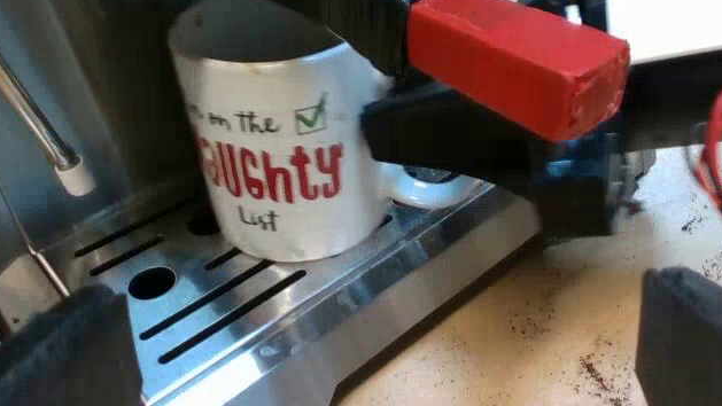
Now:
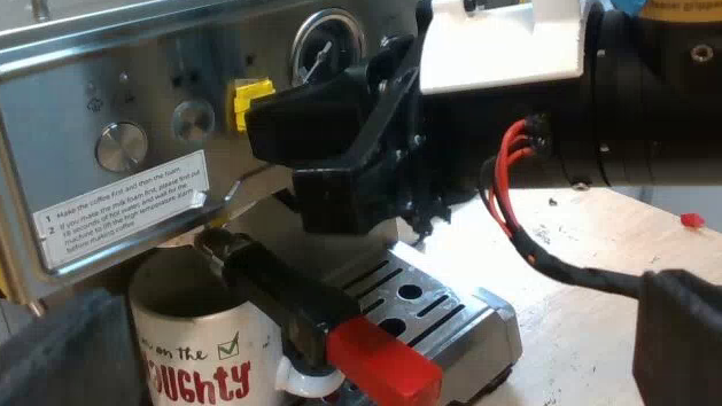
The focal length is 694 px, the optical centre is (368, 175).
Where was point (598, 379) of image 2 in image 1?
out of view
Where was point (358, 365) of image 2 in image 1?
[469, 44]
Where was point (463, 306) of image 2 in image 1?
hidden
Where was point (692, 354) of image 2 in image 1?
on the gripper
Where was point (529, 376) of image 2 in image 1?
[660, 192]
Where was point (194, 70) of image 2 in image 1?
out of view
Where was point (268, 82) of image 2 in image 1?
out of view
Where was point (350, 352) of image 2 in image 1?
[453, 26]
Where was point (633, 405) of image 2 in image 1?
out of view
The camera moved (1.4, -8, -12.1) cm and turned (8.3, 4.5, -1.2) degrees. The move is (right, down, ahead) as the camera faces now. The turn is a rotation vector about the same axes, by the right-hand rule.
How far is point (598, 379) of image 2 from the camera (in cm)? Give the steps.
Same point in image 1: out of view, so can't triangulate
Estimated depth ~ 52.4 cm
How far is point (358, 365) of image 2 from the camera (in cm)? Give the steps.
Same point in image 1: (469, 44)
Lens distortion: small
Corrected for the turn = (469, 44) rotated by (-8.3, -4.5, 1.2) degrees = (414, 148)
Disparity in y = 148 - 365 = -217 px
Pixels from centre = 148 - 175 = -27 px
Depth = (focal length * move down - pixels from centre * move ahead) / disparity = (694 * (-8) - (-27) * (-12.1)) / (-217) = (-5552 - 326.7) / (-217) = -5878.7 / (-217) = 27.1 cm
